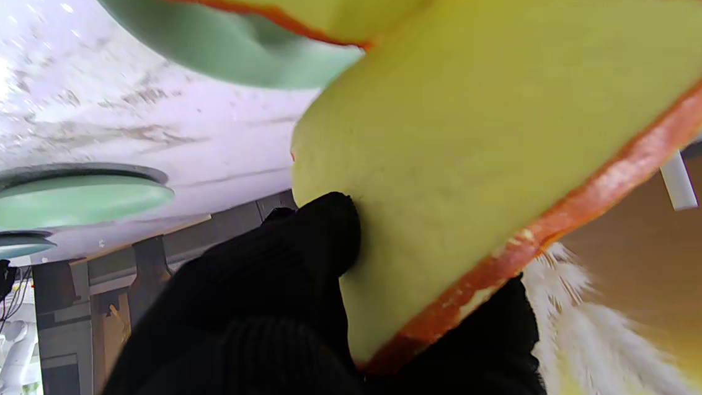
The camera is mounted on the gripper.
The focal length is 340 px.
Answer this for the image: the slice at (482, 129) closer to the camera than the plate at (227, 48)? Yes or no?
Yes.

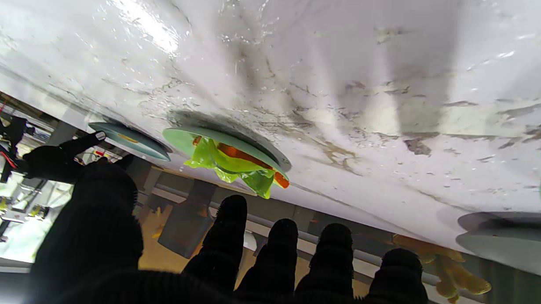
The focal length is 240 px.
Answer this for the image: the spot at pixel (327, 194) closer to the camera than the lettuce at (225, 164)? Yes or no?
No.

